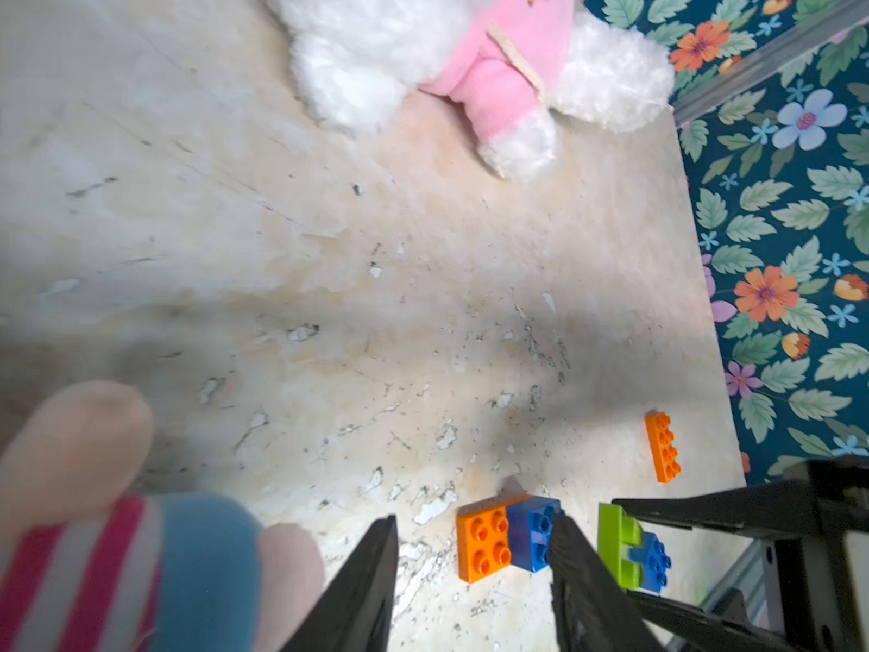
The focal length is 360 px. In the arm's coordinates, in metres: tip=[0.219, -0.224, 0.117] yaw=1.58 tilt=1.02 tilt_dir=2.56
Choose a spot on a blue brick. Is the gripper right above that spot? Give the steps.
Blue brick: at (530, 514)
Where the gripper would land: (479, 534)
Offset right in the picture ≈ 0.112 m
Offset up in the picture ≈ -0.013 m, ignoring height (the point only appears above the landing spot because of the viewpoint)
Picture right, in the arm's axes = (cos(yaw), sin(yaw)) = (cos(1.58), sin(1.58)) = (-0.009, 1.000)
Picture up, in the arm's axes = (-sin(yaw), cos(yaw)) = (-1.000, -0.009)
Move = offset right × picture right + offset up × picture up = 0.112 × (-0.009, 1.000) + (-0.013) × (-1.000, -0.009) = (0.012, 0.112) m
Goal = tip + move = (0.219, -0.224) + (0.012, 0.112) = (0.231, -0.112) m
Distance to move = √(0.012² + 0.112²) = 0.113 m
Lined up (within 0.02 m)? 0.113 ≥ 0.02, so no
